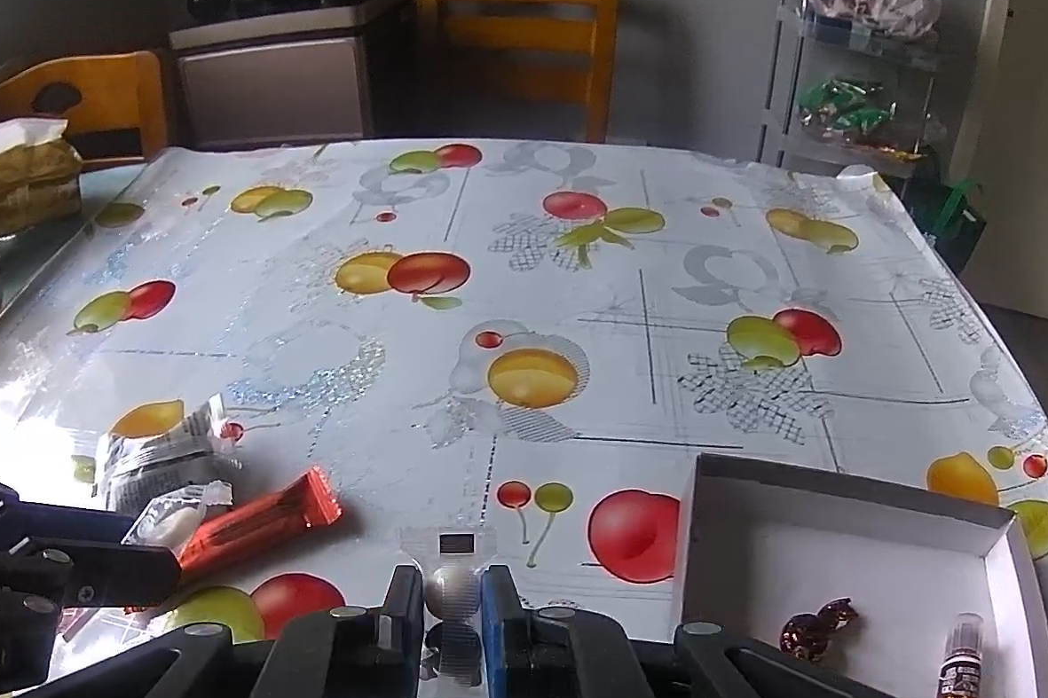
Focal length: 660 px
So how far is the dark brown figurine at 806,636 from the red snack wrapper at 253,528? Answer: 0.261 m
